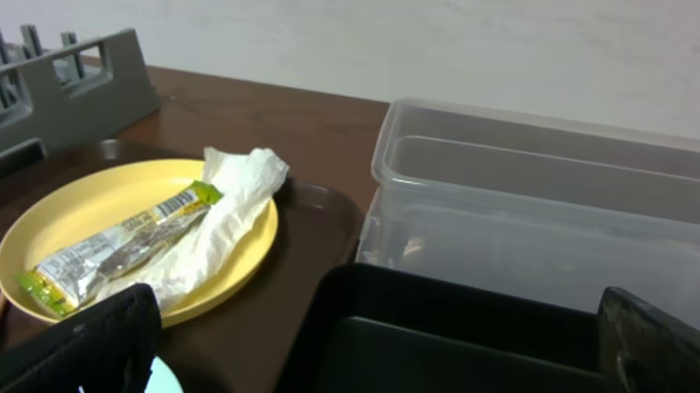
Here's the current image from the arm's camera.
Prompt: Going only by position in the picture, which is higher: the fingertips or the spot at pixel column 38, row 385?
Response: the fingertips

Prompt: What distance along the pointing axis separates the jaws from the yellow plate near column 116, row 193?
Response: ~0.258 meters

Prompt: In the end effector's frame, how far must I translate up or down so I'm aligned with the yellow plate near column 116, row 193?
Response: down by 0.108 meters

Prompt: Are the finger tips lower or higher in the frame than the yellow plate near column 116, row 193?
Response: lower

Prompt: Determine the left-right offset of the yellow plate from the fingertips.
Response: left by 0.219 meters

